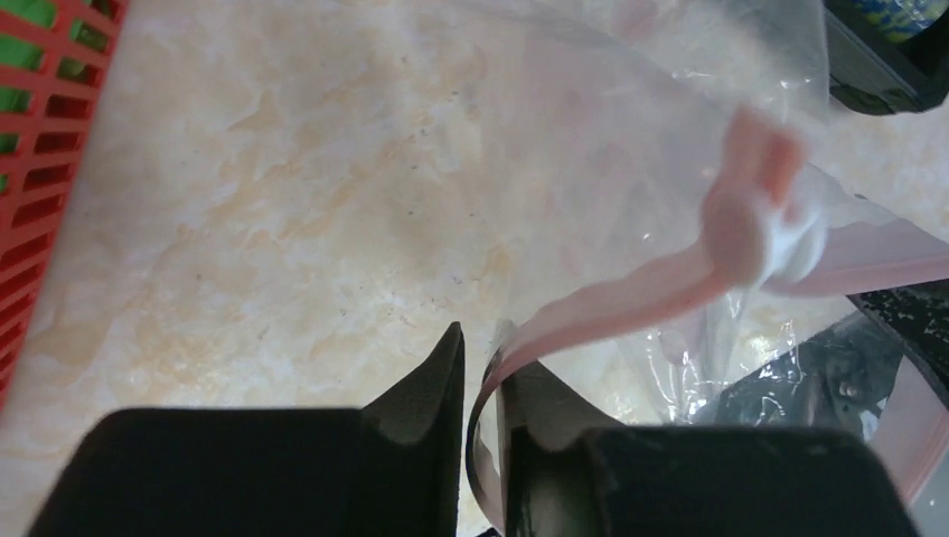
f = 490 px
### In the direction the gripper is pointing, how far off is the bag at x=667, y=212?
15.7cm

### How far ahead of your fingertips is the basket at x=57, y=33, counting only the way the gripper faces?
8.5cm

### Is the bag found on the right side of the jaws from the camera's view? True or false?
true

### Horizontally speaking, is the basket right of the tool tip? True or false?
false

